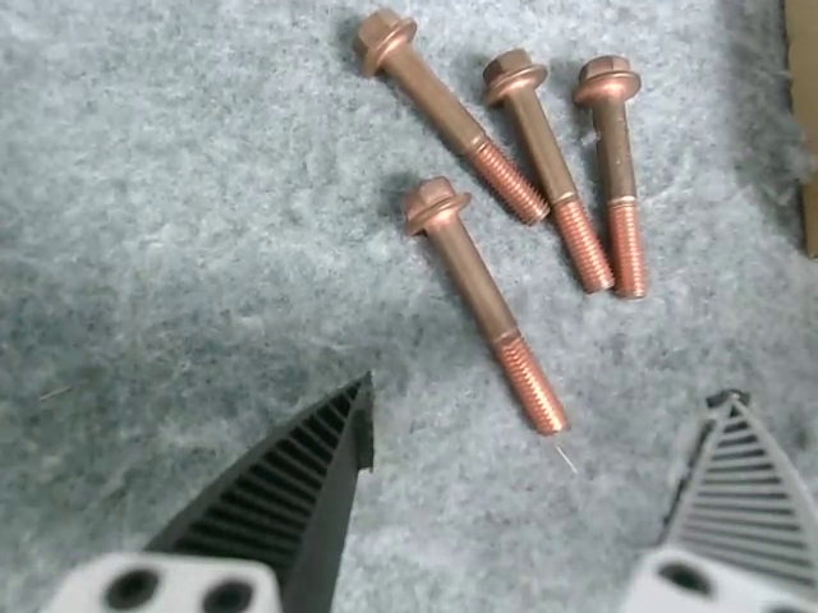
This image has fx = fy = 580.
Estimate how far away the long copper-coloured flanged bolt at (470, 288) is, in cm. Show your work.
True span ≈ 6.5 cm
Endpoints: (424, 181), (519, 400)
Apparent span = √((519 − 424)² + (400 − 181)²) = 239 px
Distance from the camera = focal length × true span / apparent span = 580 × 6.5 / 239 = 15.8 cm
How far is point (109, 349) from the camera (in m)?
0.14
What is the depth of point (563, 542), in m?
0.15
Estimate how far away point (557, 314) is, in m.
0.17
